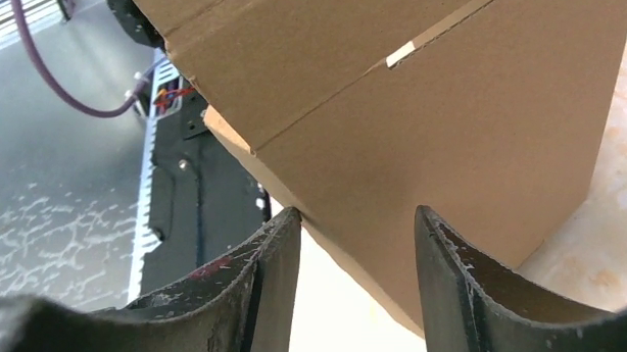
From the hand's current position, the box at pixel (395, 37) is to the right.
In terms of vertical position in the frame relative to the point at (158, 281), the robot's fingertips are further up.
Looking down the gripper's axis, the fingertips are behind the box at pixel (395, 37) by 1.7 cm.
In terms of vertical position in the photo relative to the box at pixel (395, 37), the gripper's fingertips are further down.
